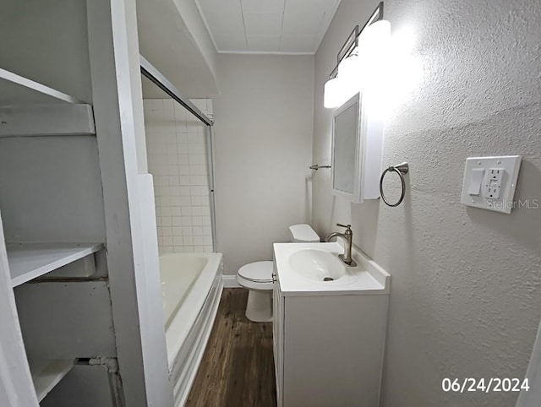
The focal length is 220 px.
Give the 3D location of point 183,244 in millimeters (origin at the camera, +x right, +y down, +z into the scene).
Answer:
(-949, 449, 2430)

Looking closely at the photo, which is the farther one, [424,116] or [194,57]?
[194,57]

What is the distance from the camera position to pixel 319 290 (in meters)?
0.95

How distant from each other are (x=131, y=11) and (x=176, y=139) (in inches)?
63.3

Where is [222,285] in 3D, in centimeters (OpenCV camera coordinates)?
(-51, 87, 235)

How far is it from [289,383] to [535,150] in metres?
1.17

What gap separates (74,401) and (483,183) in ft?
4.49

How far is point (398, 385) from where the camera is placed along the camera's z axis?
2.93 ft

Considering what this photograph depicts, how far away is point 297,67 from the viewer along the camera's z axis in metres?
2.18

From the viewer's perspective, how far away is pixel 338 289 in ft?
3.13

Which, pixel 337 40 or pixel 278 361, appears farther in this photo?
pixel 337 40

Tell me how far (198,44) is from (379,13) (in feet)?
3.50

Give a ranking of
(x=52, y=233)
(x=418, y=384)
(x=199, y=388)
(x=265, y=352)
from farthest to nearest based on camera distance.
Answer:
(x=265, y=352), (x=199, y=388), (x=418, y=384), (x=52, y=233)

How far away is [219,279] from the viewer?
7.08 ft

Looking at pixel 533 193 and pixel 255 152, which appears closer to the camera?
pixel 533 193

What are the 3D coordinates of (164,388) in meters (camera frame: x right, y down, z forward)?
(-0.41, 0.72, 0.87)

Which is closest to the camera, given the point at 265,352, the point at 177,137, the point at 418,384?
the point at 418,384

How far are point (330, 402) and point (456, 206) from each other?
3.39 feet

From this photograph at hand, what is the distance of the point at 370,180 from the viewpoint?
1015 mm

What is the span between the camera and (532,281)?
0.45 metres

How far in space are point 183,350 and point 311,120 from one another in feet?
7.07

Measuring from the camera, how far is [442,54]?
2.13ft

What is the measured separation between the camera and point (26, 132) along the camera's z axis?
58cm
